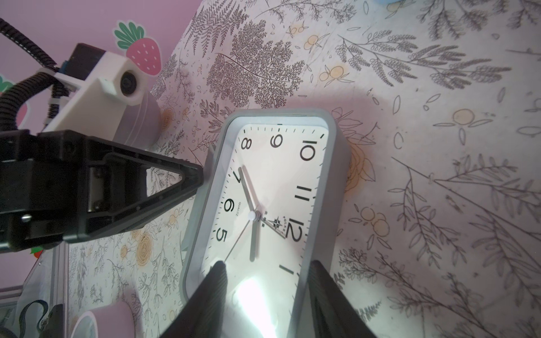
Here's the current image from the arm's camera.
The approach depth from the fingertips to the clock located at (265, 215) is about 45 millimetres.
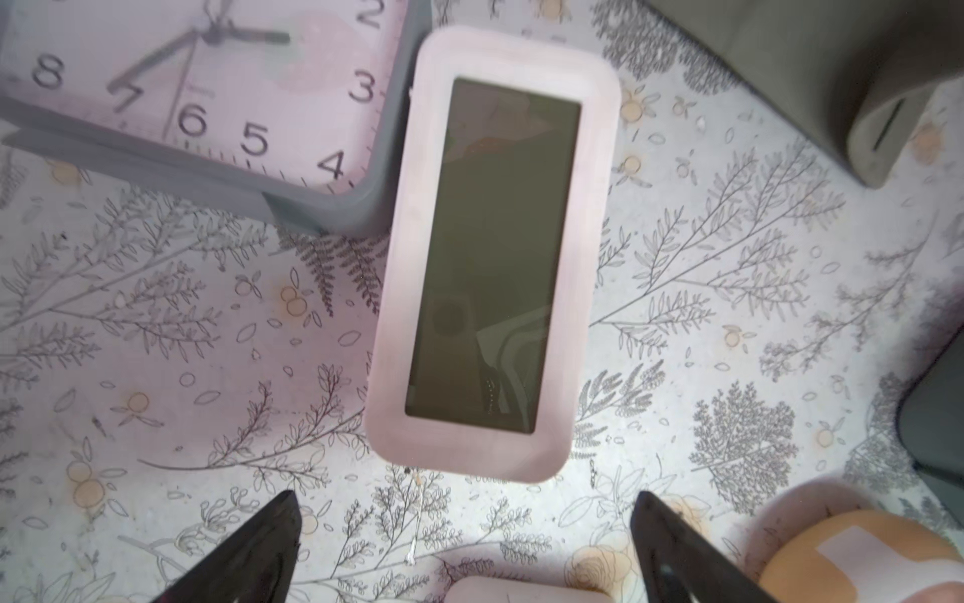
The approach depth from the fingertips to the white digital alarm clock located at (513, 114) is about 64 millimetres.
